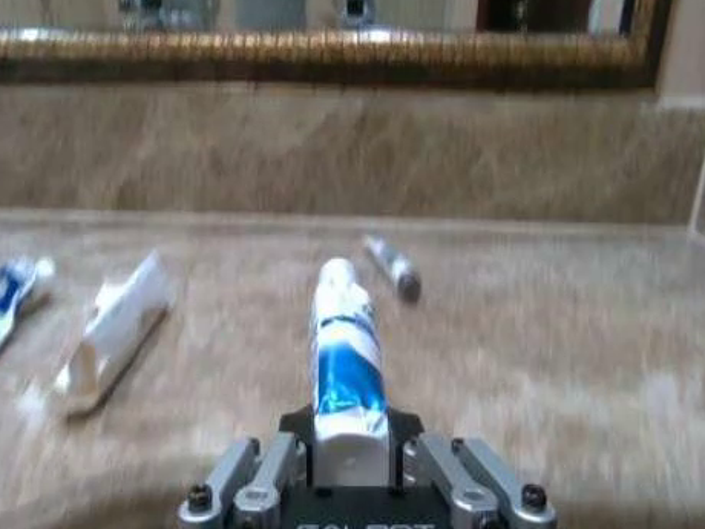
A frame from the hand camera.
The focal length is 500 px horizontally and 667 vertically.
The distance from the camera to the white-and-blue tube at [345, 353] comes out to 8.7 in.
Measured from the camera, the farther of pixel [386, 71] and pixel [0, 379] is pixel [386, 71].
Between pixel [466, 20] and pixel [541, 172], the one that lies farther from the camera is pixel [466, 20].
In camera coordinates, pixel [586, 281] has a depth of 21.6 in.
